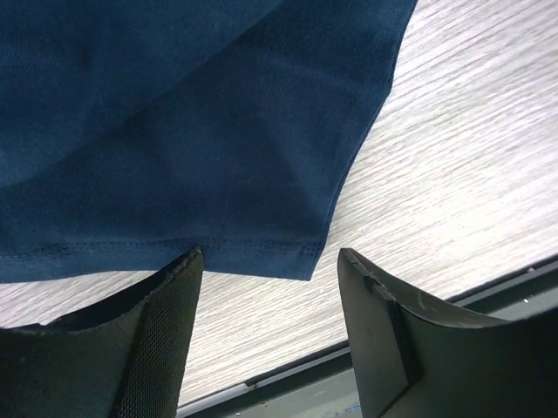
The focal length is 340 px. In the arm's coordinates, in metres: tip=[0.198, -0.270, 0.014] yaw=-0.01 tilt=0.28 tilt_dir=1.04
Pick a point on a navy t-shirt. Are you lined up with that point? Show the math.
Navy t-shirt: at (169, 126)
Spot straight below the gripper: (270, 245)
Error right in the image ≈ -0.034 m
Error up in the image ≈ 0.058 m
Image right, in the arm's axes = (cos(yaw), sin(yaw)) = (cos(-0.01), sin(-0.01)) = (1.000, -0.010)
Image up, in the arm's axes = (-sin(yaw), cos(yaw)) = (0.010, 1.000)
Move = error right * image right + error up * image up = -0.034 * (1.000, -0.010) + 0.058 * (0.010, 1.000) = (-0.033, 0.058) m
Goal = tip + move = (0.198, -0.270) + (-0.033, 0.058) = (0.165, -0.212) m
Length of the move = sqrt((-0.033)^2 + 0.058^2) = 0.067 m
Lined up (within 0.02 m)? 0.067 >= 0.02, so no
